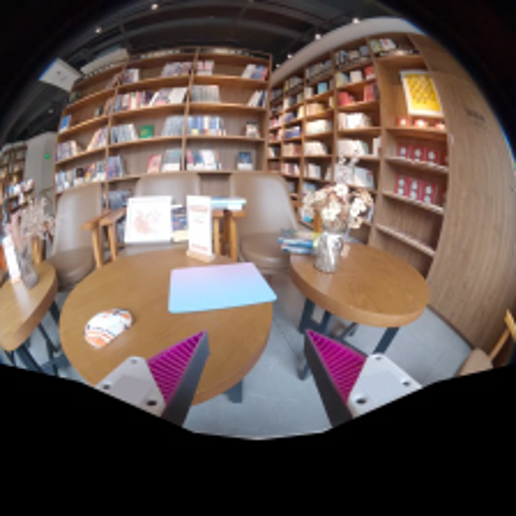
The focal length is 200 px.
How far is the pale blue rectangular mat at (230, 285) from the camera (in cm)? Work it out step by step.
Real size ≈ 25.8 cm
Edge pixels: (169, 292), (265, 282)
Size in pixels = √((265 − 169)² + (292 − 282)²) = 97 px
Depth = focal length × real size / size in pixels = 200 × 25.8 / 97 = 53.2 cm
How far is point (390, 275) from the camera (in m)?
0.64
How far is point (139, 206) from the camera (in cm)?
101.7
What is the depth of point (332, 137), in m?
2.33
